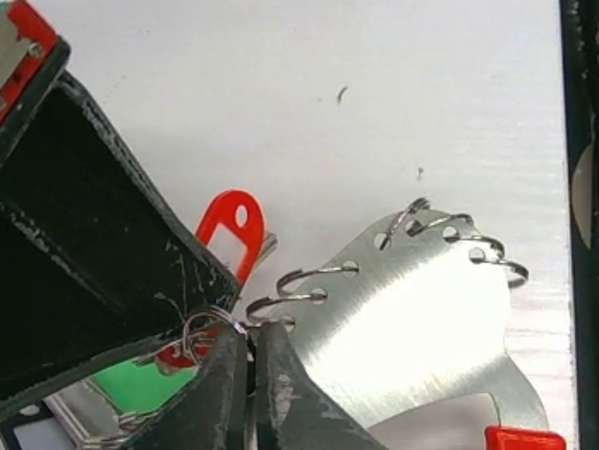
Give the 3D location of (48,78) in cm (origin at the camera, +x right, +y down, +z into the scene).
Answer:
(-3.6, -2.1, 9.6)

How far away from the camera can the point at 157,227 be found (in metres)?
0.14

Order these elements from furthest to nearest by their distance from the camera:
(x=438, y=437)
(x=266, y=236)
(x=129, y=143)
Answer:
(x=129, y=143)
(x=266, y=236)
(x=438, y=437)

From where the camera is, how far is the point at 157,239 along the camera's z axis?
0.14 metres

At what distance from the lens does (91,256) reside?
0.421 feet

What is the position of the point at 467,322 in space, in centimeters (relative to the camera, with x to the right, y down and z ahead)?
(4.2, 2.4, 16.9)

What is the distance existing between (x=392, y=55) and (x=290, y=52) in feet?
0.12

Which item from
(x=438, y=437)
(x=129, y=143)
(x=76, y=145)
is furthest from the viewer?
(x=129, y=143)

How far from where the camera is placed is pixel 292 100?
0.23 metres

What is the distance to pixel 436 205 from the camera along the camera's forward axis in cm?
21.2

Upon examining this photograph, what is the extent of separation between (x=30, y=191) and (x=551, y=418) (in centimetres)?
14.8

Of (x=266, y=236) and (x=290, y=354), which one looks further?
(x=266, y=236)

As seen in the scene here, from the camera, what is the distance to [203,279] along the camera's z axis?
0.16 m

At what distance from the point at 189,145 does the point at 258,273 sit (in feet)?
0.18

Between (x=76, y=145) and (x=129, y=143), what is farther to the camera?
(x=129, y=143)

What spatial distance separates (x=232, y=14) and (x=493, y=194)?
11.6 centimetres

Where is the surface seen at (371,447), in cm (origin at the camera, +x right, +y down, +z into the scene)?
(0.9, 2.7, 8.0)

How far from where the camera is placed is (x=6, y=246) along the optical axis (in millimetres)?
115

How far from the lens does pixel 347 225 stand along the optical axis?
0.701 feet

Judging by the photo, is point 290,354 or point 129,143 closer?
point 290,354

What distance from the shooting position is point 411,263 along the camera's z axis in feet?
0.56

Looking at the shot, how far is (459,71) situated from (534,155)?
0.127 feet
